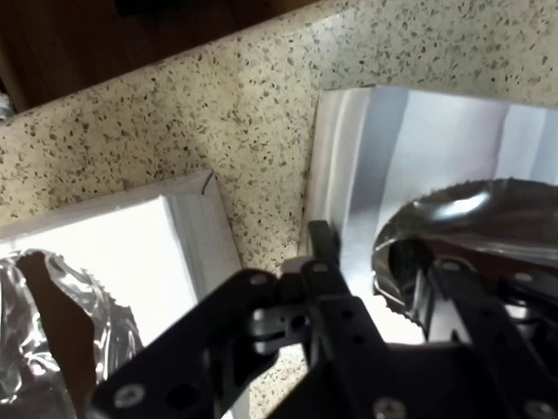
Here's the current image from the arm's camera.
[request] Along the viewing direction, how far away is pixel <102, 57>? I need it in centimetres.
[reply] 107 centimeters
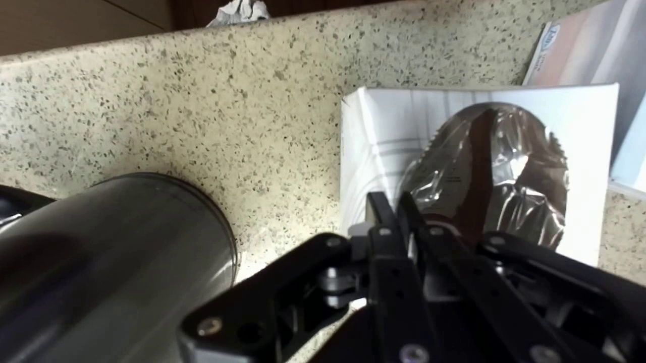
[request] Along the viewing direction, how far away is pixel <501, 135>? I need it in centimetres.
[reply] 16 centimeters
